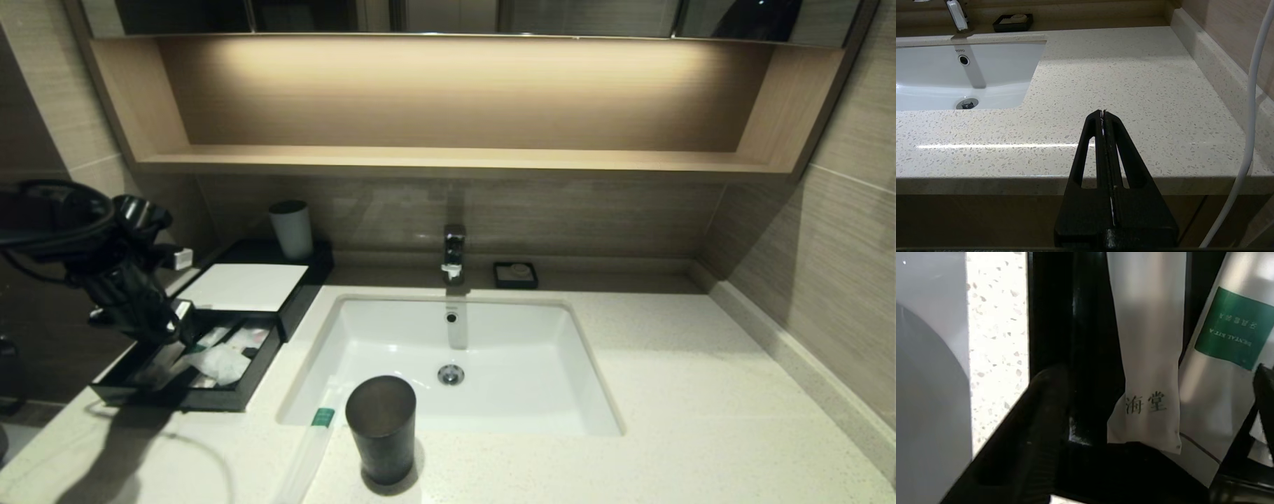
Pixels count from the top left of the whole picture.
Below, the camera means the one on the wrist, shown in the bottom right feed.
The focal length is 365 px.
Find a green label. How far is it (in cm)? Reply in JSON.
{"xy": [1239, 330], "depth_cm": 15.3}
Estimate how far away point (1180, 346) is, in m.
0.166
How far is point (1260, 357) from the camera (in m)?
0.153
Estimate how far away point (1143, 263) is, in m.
0.152
